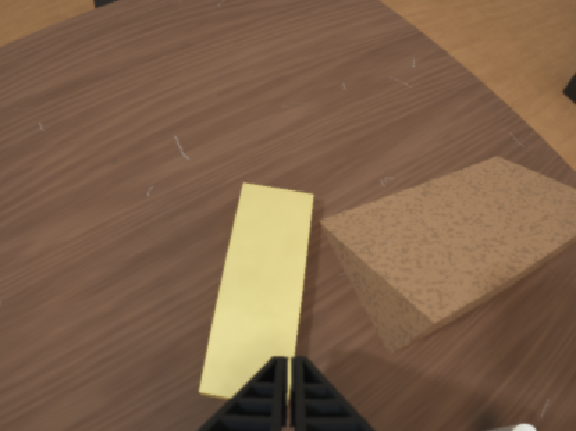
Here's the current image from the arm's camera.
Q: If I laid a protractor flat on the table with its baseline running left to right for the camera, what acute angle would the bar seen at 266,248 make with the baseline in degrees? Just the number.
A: 83
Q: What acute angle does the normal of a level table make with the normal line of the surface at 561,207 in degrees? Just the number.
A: 33
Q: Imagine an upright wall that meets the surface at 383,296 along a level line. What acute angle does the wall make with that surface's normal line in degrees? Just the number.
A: 90
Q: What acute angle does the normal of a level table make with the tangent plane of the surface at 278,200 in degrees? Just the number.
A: 90
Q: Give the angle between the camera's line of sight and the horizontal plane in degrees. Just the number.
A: 59
